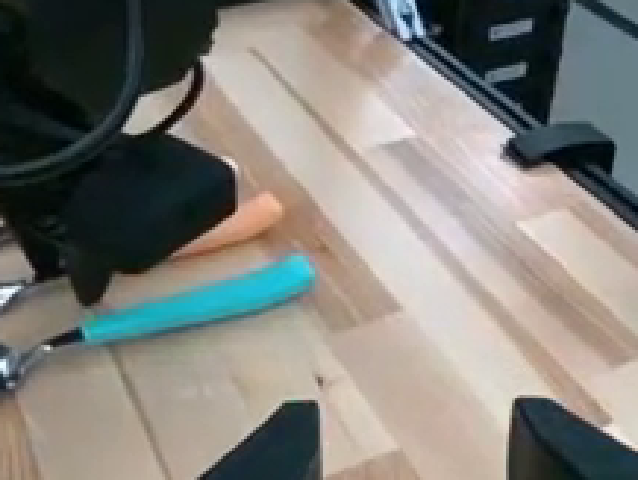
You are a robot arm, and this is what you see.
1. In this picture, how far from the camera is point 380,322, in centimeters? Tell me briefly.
Close to 44.5 cm.
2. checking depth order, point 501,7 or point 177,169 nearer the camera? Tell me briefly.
It's point 177,169.
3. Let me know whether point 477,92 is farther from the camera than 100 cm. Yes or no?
No.
